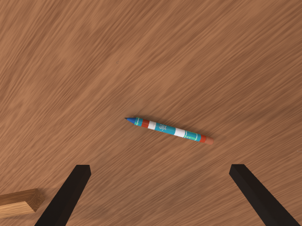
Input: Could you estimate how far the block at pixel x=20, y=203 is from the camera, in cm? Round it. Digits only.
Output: 18
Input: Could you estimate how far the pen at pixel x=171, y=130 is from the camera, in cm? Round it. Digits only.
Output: 15
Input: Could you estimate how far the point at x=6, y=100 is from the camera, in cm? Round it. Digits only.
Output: 15
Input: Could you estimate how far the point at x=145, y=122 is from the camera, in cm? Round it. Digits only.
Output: 15
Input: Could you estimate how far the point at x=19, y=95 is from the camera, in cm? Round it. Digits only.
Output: 15
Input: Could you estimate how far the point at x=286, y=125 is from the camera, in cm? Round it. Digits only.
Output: 16
